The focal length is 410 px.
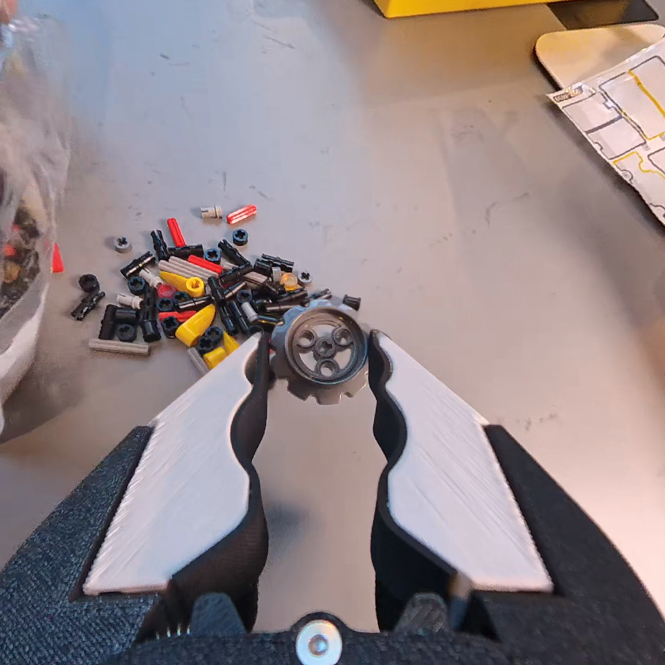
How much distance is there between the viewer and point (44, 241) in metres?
0.137

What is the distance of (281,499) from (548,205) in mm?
237

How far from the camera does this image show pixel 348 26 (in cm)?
31.0

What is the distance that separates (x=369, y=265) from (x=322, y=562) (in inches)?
5.62

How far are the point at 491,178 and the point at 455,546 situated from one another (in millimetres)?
253

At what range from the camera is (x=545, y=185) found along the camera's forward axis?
0.276 meters

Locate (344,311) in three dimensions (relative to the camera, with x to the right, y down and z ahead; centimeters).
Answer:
(0.4, -0.6, 15.3)

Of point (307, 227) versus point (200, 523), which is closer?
point (200, 523)

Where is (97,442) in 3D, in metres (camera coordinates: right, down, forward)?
(-0.092, 0.044, 0.154)

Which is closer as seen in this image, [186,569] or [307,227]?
[186,569]

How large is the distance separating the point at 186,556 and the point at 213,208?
0.595 feet

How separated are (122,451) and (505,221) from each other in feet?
0.794

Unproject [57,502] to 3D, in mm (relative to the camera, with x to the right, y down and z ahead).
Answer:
(-101, 63, 142)

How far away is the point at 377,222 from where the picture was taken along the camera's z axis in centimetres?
23.4

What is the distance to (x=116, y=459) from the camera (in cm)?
8.1

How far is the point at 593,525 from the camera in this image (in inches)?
2.71

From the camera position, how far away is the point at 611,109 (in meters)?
0.312

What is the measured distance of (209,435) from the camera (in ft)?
0.286

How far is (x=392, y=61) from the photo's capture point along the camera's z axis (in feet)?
0.991

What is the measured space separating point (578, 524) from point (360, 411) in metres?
0.116
